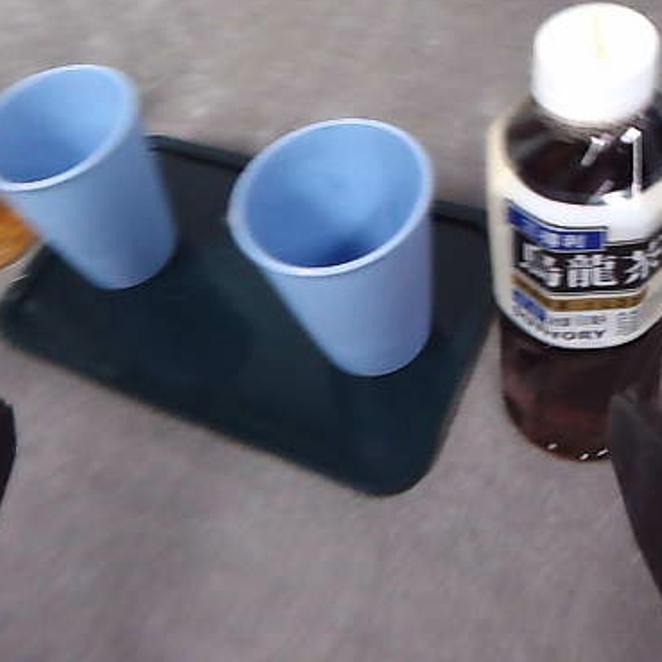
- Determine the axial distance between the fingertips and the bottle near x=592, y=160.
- About 11.3 cm along the axis.
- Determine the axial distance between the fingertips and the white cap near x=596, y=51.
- About 11.3 cm along the axis.
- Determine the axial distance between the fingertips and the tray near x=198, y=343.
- About 27.0 cm along the axis.
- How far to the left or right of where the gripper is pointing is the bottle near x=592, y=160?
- Looks like 7.8 cm to the right.
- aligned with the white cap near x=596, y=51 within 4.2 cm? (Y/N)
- N.
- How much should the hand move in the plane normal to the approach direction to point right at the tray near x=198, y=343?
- Move 5.9 cm to the left and 13.8 cm down.
